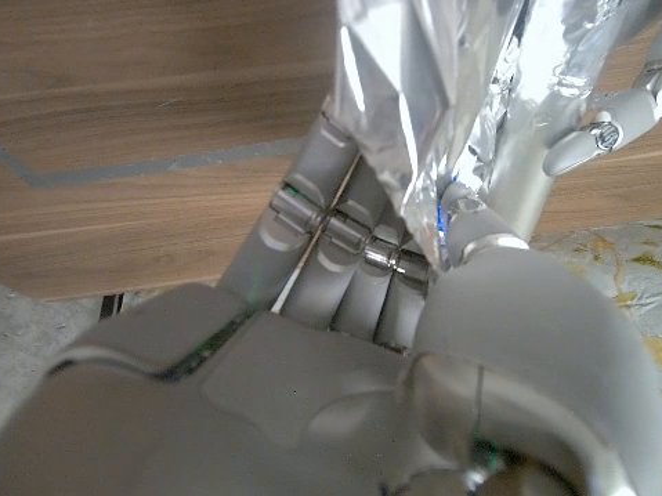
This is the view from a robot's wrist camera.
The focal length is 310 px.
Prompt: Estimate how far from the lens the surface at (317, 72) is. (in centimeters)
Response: Approx. 31.6 centimetres.

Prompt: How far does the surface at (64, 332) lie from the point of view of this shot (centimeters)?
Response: Approx. 65.9 centimetres.

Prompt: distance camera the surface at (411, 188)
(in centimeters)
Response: Approx. 10.6 centimetres.

